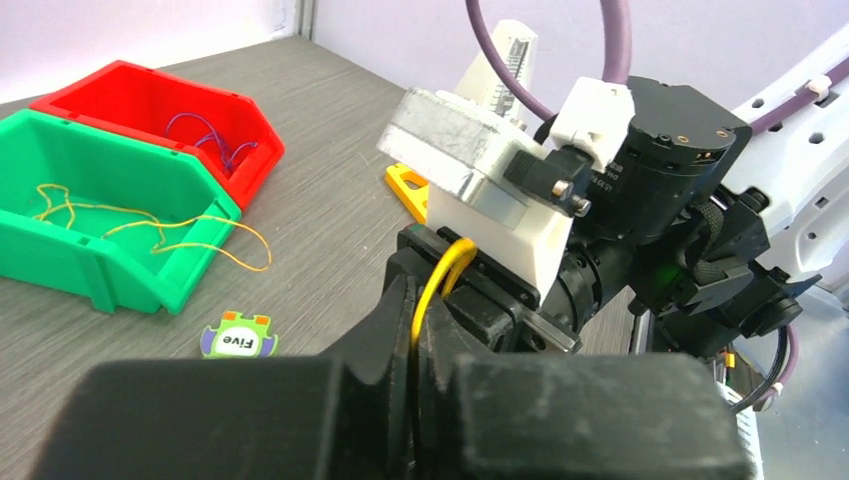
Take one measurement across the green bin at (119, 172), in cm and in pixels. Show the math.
Actual size ~ 13.1 cm
Opposite edges: (84, 295), (128, 139)
Size in the image = sqrt((128 - 84)**2 + (295 - 139)**2) = 162 px
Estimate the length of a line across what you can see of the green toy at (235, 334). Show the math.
Actual size ~ 4.6 cm
Opposite edges: (202, 334), (267, 334)
Size in the image = 267 - 202 = 65 px
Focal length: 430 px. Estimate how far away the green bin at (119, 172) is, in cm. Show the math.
Depth = focal length * actual size / size in the image = 430 * 13.1 / 162 = 34.8 cm
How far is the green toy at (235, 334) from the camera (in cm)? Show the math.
Depth = focal length * actual size / size in the image = 430 * 4.6 / 65 = 30.4 cm
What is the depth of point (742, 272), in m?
0.229
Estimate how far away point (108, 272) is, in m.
0.300
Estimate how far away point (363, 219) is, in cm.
49.1
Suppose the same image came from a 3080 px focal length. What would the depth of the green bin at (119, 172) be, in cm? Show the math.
Depth = focal length * actual size / size in the image = 3080 * 13.1 / 162 = 249.1 cm
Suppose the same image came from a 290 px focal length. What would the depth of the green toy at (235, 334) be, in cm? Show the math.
Depth = focal length * actual size / size in the image = 290 * 4.6 / 65 = 20.5 cm
